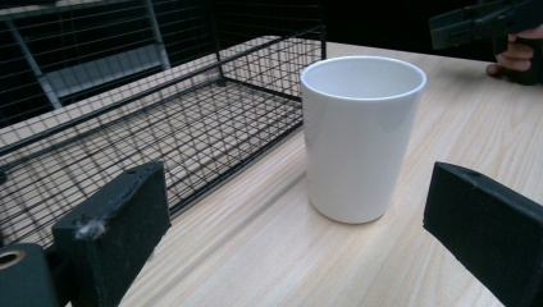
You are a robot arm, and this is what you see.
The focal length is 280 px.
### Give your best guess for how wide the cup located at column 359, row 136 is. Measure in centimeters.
~6.2 centimeters

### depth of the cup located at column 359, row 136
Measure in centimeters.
~15.4 centimeters

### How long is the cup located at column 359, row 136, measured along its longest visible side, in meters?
~0.117 meters

